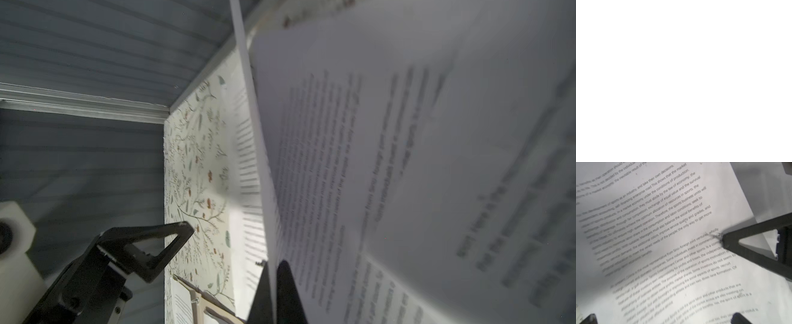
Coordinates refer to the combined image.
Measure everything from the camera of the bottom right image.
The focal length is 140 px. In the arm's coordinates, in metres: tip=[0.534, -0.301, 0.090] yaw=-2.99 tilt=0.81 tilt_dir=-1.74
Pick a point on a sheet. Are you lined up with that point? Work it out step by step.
Sheet: pixel (648, 227)
Spot straight below the gripper: (644, 309)
Offset right in the image ≈ -0.001 m
Offset up in the image ≈ 0.087 m
Image right, in the arm's axes = (cos(yaw), sin(yaw)) = (cos(-2.99), sin(-2.99)) = (-0.989, -0.151)
Image up, in the arm's axes = (-sin(yaw), cos(yaw)) = (0.151, -0.989)
Move = offset right · image right + offset up · image up = -0.001 · (-0.989, -0.151) + 0.087 · (0.151, -0.989) = (0.014, -0.086) m
New position = tip + move = (0.534, -0.301) + (0.014, -0.086) = (0.548, -0.387) m
Length of the move = √(0.014² + (-0.086)²) = 0.087 m
Lined up (within 0.02 m)? 0.087 ≥ 0.02, so no
